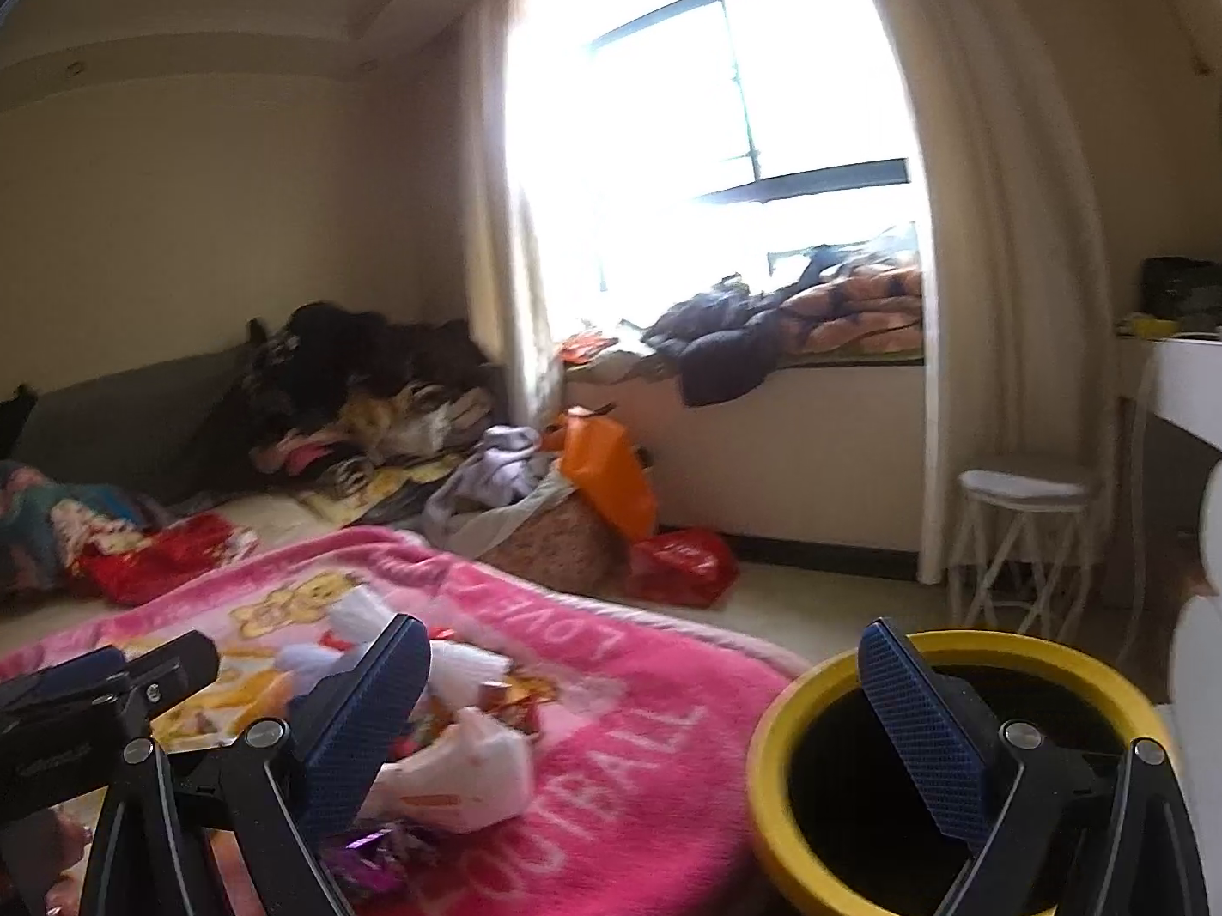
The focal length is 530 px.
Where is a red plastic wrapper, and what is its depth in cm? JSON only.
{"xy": [680, 569], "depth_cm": 156.5}
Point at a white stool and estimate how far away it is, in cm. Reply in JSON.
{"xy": [1033, 488], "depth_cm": 84.3}
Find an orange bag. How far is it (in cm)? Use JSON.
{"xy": [598, 460], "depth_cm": 162.6}
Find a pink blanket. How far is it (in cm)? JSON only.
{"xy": [632, 836], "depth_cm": 24.8}
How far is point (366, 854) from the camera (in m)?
0.193
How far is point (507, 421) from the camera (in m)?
2.002
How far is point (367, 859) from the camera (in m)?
0.190
